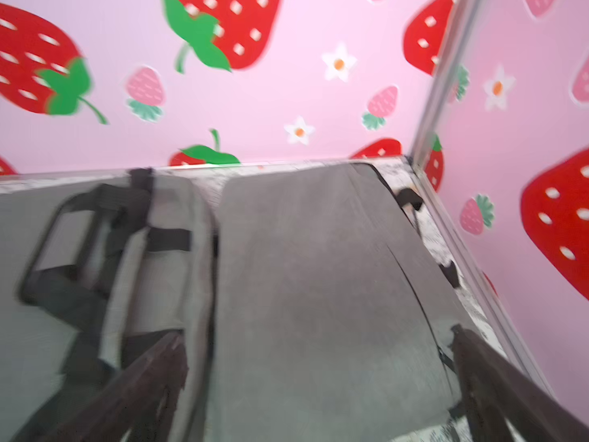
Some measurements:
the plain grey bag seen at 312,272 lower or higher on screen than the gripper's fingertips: higher
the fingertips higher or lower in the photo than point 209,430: higher
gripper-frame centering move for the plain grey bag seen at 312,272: left 0.9 centimeters, down 14.7 centimeters
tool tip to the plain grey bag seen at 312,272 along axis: 20.9 centimeters
